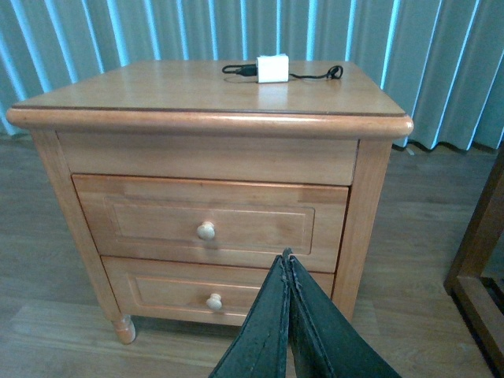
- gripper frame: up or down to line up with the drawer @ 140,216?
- Down
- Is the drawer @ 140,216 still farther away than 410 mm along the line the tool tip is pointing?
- No
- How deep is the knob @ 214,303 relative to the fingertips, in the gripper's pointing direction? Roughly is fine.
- 11 in
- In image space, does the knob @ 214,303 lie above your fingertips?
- No
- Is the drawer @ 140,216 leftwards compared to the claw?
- Yes
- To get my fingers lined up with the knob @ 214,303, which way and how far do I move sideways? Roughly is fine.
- 3 in to the left
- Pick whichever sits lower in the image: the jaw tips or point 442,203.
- The jaw tips
